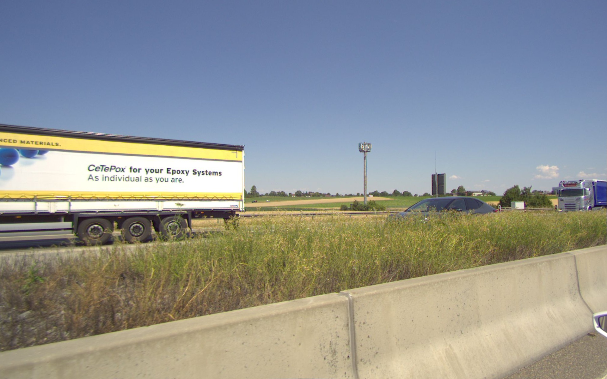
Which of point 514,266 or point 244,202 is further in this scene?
point 244,202

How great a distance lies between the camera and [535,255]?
352 cm

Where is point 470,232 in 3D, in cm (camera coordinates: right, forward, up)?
(234, 443, -55)

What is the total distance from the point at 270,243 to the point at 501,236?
343 centimetres

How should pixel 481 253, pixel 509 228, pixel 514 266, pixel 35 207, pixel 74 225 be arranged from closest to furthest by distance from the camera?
pixel 514 266, pixel 481 253, pixel 509 228, pixel 35 207, pixel 74 225

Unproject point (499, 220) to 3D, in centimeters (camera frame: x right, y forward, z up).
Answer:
(297, 476, -43)

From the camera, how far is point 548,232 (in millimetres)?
5103

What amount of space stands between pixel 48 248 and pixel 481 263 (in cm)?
1228

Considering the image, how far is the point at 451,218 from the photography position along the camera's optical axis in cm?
487

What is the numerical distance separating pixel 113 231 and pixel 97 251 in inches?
288

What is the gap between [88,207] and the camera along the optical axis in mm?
11128

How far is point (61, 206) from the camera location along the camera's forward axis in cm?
1080

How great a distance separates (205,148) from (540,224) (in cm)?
1186

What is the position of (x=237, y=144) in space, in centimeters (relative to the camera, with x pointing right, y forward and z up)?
(-307, 1406, 207)

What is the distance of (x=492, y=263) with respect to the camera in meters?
3.10

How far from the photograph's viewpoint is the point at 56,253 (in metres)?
8.76

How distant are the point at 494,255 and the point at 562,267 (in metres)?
0.77

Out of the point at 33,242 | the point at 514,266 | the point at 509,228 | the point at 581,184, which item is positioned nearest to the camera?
the point at 514,266

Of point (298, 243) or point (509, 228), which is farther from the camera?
point (509, 228)

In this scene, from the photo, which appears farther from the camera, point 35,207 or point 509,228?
point 35,207

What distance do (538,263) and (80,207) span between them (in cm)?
1298

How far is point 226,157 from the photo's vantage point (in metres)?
13.8

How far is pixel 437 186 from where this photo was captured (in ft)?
126
